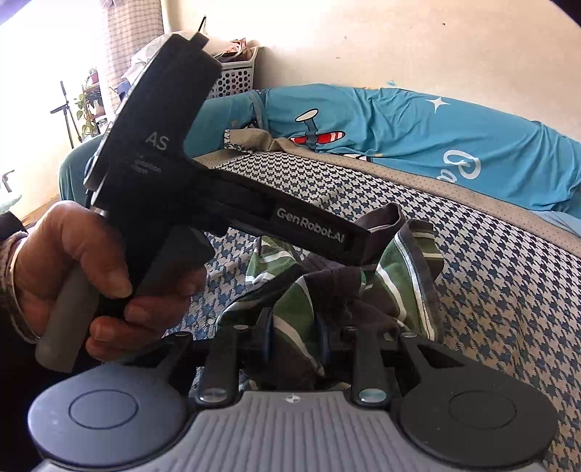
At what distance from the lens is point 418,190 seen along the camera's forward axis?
45.2 cm

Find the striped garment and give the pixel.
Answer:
[399, 276]

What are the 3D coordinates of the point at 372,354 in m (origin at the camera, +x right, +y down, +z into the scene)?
(0.024, 0.031, 0.076)

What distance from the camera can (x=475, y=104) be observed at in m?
0.370

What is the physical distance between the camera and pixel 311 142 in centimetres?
64.1

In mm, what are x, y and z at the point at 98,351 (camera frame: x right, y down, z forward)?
(-99, 51, 106)

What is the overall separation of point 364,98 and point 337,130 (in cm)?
10.4

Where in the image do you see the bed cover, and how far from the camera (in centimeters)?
(490, 272), 26.9 centimeters

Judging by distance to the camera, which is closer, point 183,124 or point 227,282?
point 183,124

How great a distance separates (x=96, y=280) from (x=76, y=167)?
55.5cm

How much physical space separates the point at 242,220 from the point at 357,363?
3.13 inches

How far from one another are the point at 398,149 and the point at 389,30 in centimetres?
31.1

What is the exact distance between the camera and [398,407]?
0.173 ft

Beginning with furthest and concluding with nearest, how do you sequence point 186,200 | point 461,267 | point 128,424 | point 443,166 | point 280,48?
1. point 280,48
2. point 443,166
3. point 461,267
4. point 186,200
5. point 128,424

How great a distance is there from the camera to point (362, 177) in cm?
51.0

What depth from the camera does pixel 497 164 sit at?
355 mm

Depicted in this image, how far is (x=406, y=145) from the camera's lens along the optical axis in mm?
480

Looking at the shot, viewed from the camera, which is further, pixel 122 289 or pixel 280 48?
pixel 280 48

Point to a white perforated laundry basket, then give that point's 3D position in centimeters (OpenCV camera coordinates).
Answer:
(236, 76), at (-17.9, -56.8, 73.1)

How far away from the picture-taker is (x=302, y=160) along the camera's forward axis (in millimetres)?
615
